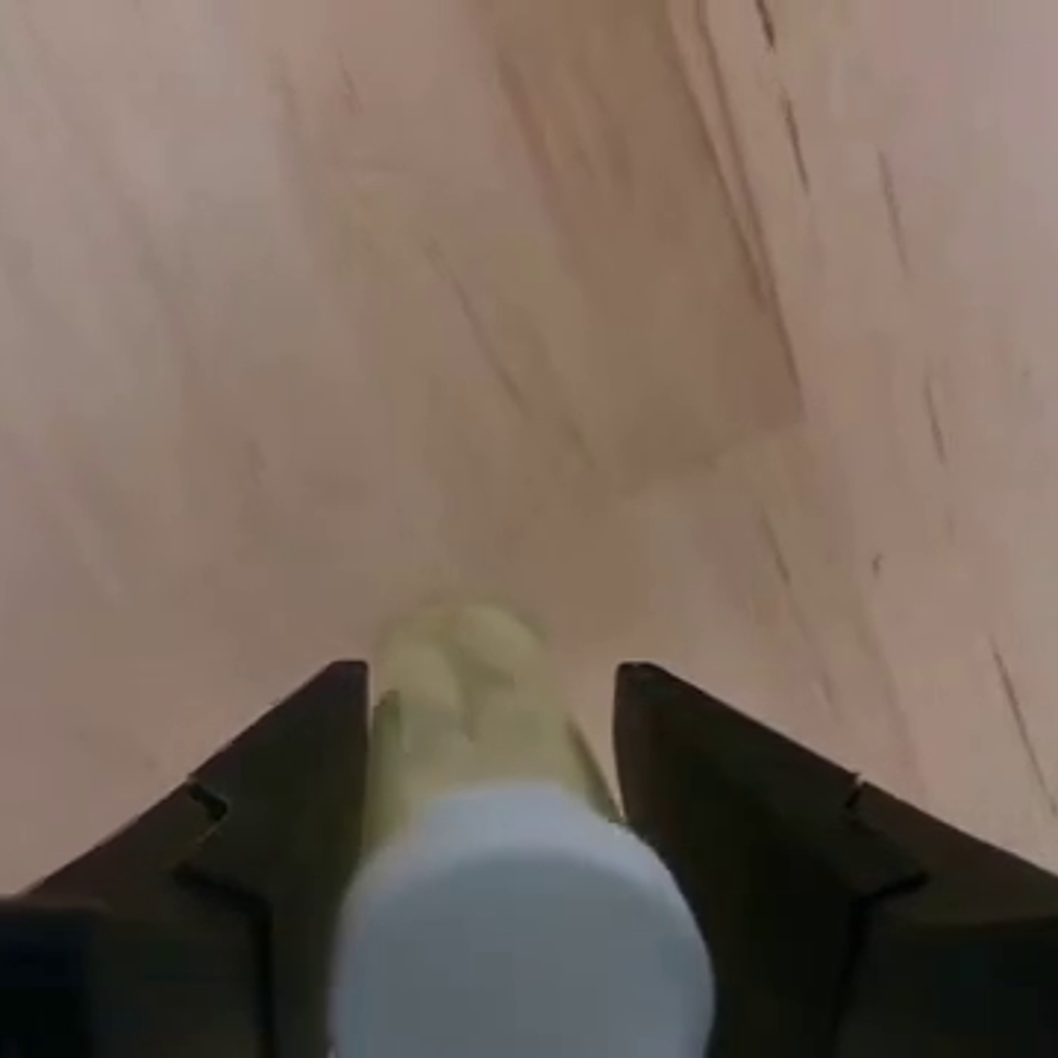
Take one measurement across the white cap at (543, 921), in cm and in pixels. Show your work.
Real size ≈ 2.3 cm
Opposite edges: (342, 921), (692, 921)
Size in pixels = 692 − 342 = 350 px
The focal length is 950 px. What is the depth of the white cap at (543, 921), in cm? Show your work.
Depth = focal length × real size ÷ size in pixels = 950 × 2.3 ÷ 350 = 6.2 cm
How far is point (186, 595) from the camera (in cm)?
12.1
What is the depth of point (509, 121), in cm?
10.8
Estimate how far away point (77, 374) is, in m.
0.114
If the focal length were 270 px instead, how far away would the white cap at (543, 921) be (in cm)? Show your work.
Depth = focal length × real size ÷ size in pixels = 270 × 2.3 ÷ 350 = 1.8 cm
